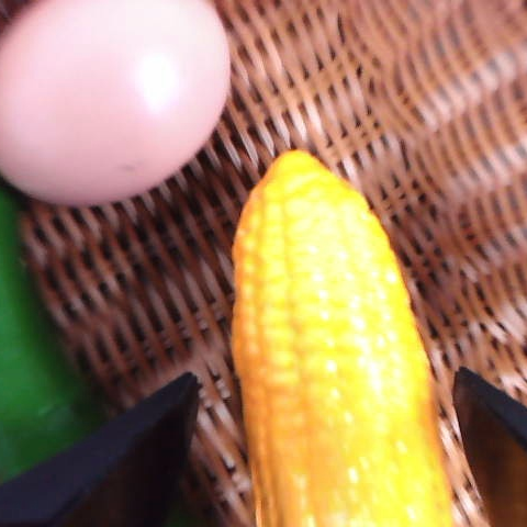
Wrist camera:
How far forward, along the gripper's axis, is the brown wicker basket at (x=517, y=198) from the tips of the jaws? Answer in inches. That'd be 1.0 inches.
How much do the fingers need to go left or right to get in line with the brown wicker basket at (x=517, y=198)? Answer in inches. My estimate is 1.9 inches right.
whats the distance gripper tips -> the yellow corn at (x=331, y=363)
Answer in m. roughly 0.021 metres
